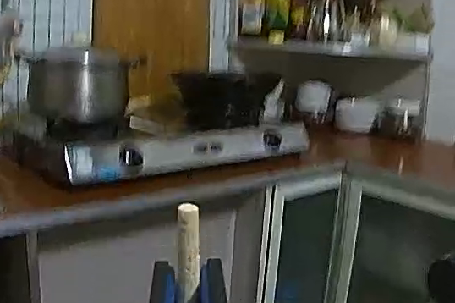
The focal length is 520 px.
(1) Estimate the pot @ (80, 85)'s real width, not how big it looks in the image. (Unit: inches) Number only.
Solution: 6.7
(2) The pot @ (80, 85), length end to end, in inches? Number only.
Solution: 9.4
